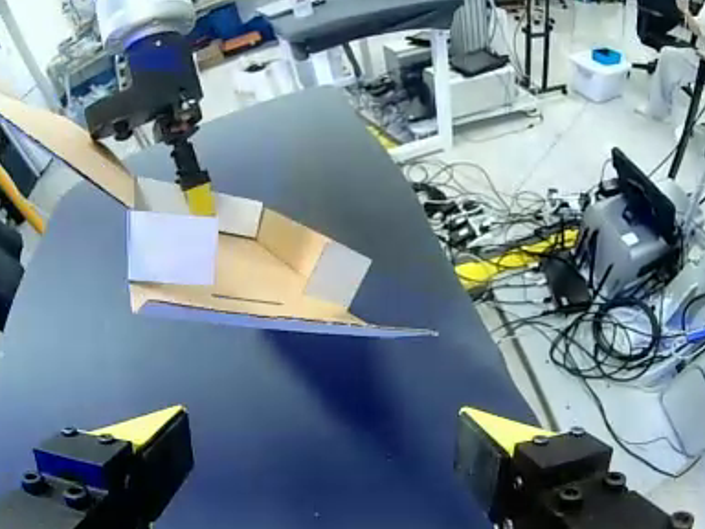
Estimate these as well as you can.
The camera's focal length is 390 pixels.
How far does pixel (568, 6) lie from the point of view of this shot?
=> ~11.8 feet.
distance camera pixel (197, 362)
=> ~1.2 feet.
depth check: pixel (566, 56) vs pixel (595, 188), which is farther
=> Pixel (566, 56).
